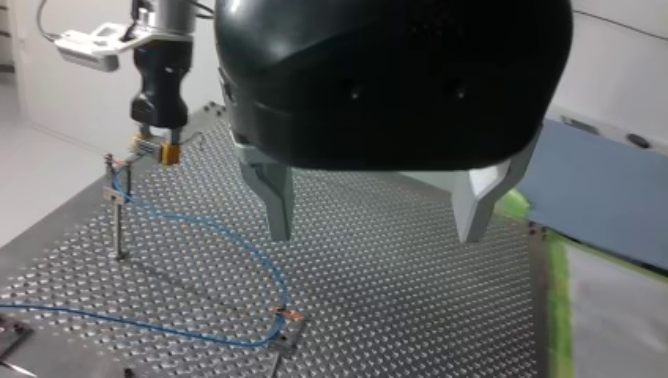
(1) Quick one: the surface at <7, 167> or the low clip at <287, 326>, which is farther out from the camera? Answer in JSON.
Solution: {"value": "surface at <7, 167>"}
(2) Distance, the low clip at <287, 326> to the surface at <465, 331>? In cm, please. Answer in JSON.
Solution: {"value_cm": 28.4}
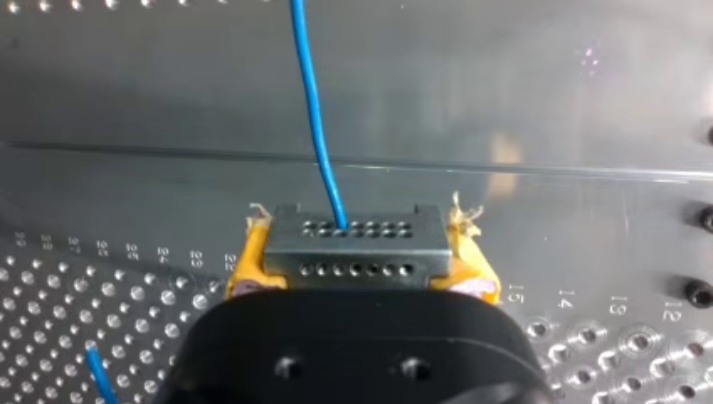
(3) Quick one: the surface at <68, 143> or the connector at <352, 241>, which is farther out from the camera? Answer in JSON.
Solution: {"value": "surface at <68, 143>"}
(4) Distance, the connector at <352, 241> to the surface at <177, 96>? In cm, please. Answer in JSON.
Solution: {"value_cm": 16.1}
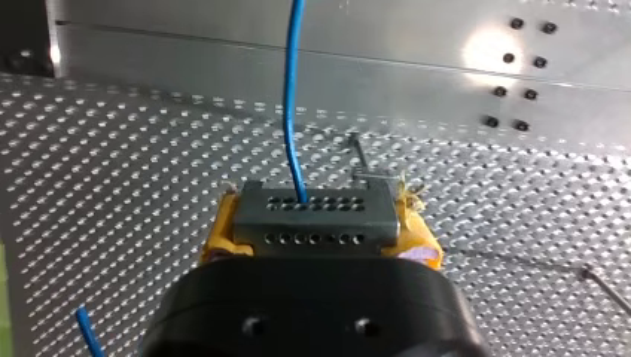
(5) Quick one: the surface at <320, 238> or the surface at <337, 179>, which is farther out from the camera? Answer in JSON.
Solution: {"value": "surface at <337, 179>"}
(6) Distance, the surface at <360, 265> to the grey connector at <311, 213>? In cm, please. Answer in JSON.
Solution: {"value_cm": 3.4}
